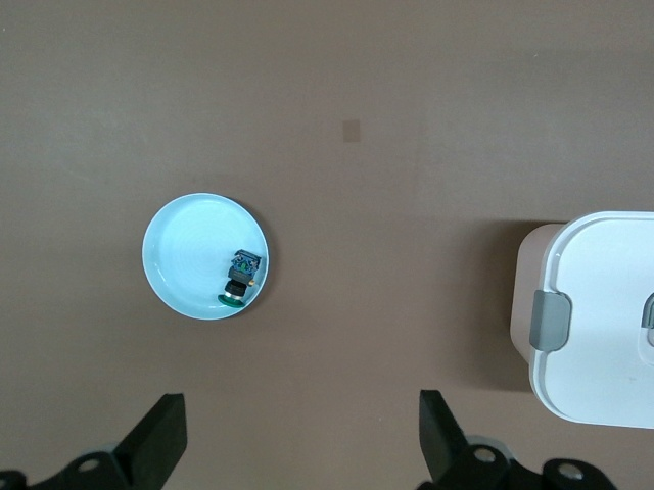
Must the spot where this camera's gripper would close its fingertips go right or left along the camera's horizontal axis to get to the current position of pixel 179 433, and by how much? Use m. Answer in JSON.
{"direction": "left", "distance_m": 0.045}

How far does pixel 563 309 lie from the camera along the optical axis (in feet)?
1.362

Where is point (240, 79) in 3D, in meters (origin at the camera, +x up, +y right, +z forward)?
(0.238, -0.125, 0.550)

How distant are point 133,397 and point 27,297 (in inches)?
8.91

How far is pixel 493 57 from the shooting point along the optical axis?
52.9 cm

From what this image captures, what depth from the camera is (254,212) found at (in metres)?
0.575

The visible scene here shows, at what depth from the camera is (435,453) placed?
125mm

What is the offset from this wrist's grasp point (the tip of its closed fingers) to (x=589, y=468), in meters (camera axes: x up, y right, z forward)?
(0.010, 0.072, -0.070)

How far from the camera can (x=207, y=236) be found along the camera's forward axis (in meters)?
0.580

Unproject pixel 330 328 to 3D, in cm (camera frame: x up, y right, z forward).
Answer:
(-11.7, 0.1, 59.1)

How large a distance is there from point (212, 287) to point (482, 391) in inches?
17.09

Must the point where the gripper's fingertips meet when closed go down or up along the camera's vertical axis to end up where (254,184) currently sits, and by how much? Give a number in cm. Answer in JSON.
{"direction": "up", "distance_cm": 15.6}

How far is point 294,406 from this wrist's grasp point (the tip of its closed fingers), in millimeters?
484

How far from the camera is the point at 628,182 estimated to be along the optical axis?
541 mm

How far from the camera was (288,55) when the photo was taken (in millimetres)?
543

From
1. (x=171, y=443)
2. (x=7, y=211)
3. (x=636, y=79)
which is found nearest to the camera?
(x=171, y=443)

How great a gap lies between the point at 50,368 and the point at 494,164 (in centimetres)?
74.3

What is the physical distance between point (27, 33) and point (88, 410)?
22.52 inches

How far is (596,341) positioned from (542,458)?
289 mm

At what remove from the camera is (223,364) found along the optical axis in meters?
0.608

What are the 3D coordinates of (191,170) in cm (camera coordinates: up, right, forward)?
(11.4, -20.0, 57.1)

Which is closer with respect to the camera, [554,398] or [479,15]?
[554,398]

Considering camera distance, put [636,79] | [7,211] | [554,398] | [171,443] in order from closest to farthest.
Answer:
[171,443], [554,398], [636,79], [7,211]

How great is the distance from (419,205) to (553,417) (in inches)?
14.88

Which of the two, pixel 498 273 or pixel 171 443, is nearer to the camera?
pixel 171 443

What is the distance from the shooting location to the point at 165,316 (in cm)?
60.3

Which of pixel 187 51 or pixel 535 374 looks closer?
pixel 535 374
